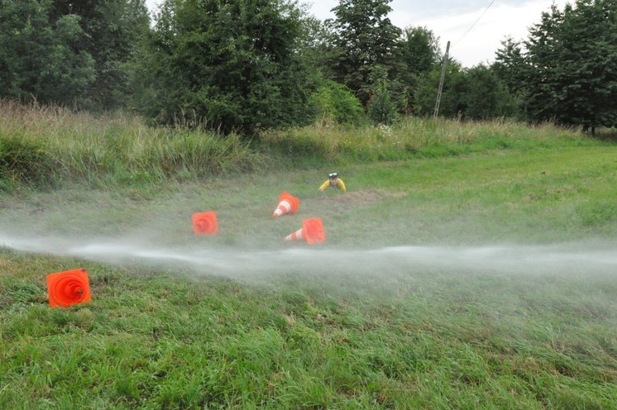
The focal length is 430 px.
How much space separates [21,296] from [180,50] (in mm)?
6290

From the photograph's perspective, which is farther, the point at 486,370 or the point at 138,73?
the point at 138,73

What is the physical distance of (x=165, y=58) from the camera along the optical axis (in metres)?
8.25

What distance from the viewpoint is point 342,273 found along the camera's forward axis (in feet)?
10.7

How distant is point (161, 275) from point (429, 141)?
9.92m

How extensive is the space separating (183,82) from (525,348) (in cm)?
787

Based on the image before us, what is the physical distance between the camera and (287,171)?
833cm

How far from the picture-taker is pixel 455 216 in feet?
16.1

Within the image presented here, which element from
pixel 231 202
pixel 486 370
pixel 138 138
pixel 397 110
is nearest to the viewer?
pixel 486 370

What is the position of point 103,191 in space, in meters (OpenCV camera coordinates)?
(-2.96, -0.20, 6.27)

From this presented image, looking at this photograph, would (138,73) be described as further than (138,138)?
Yes

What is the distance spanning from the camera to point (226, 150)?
25.9 feet

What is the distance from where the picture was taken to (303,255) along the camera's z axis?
3.77 metres

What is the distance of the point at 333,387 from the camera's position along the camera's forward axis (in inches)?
77.0

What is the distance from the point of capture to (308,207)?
5.75m

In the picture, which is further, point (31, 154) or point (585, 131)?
point (585, 131)

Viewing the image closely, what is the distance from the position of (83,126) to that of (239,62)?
3104 mm

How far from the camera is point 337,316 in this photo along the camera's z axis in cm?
258

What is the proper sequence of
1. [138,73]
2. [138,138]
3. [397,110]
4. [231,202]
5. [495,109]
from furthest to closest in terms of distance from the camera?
[495,109]
[397,110]
[138,73]
[138,138]
[231,202]

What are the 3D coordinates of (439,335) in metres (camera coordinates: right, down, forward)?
(0.71, 0.71, 2.35)

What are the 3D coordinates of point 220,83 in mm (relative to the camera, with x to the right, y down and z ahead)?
(-1706, -2363, 8387)

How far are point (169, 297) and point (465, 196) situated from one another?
4.41m

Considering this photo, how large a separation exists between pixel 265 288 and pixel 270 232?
5.25 ft
